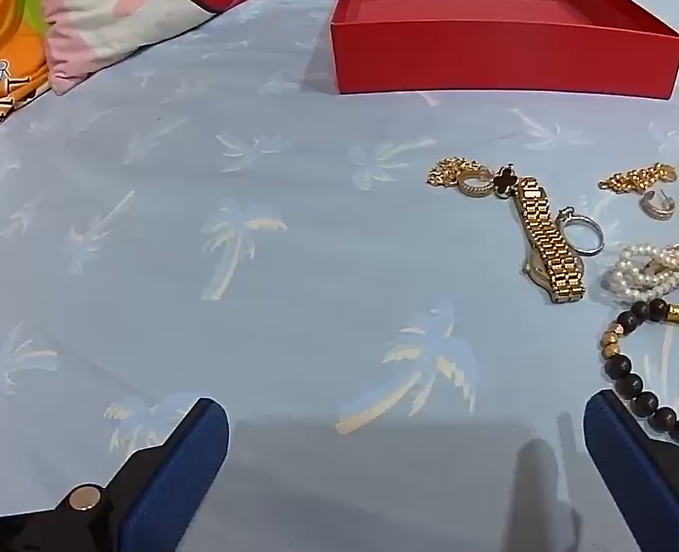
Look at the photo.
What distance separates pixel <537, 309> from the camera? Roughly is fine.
roughly 6 in

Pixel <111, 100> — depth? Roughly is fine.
roughly 14 in

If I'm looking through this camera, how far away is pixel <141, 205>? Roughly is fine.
roughly 9 in

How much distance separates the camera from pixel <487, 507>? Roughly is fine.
roughly 4 in

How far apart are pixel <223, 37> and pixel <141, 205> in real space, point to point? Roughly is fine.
roughly 11 in

